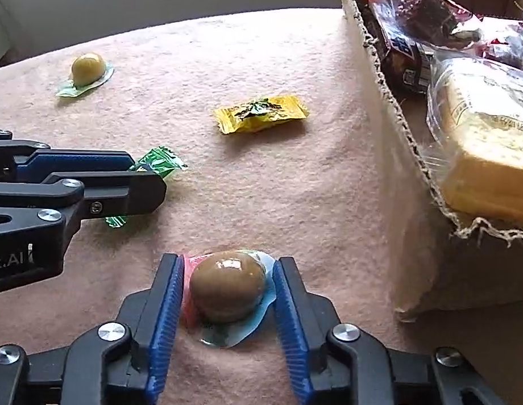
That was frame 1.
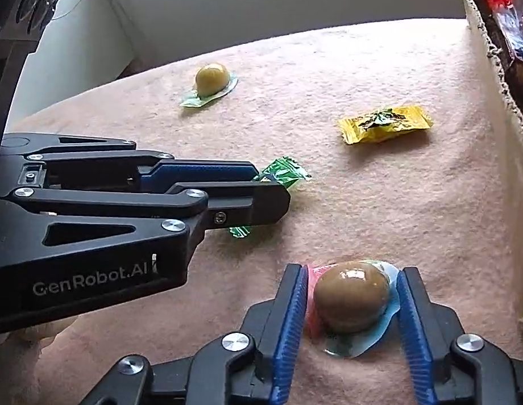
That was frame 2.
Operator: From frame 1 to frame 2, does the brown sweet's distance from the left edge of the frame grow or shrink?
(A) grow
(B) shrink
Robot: A
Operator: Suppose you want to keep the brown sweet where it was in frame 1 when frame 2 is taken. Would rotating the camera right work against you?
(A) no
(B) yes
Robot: A
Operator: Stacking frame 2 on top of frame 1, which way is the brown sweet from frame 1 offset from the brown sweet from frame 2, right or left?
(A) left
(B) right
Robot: A
